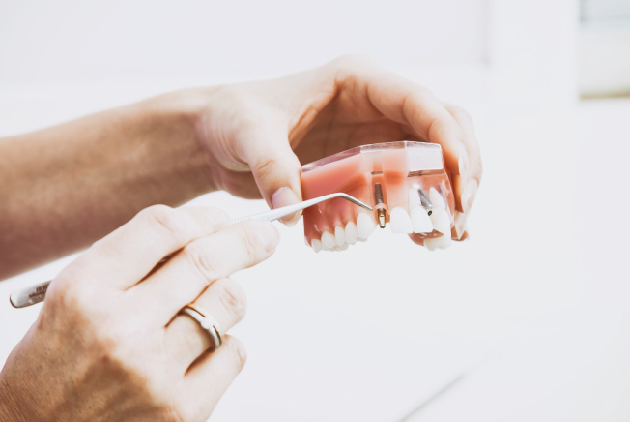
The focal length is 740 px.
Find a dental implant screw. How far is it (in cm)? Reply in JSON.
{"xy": [381, 203], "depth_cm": 34.3}
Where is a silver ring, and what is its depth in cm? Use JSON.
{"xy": [205, 322], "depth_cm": 26.8}
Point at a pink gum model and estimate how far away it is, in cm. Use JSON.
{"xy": [383, 189], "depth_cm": 34.4}
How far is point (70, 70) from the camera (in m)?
0.50
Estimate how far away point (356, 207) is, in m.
0.35
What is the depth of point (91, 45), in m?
0.51
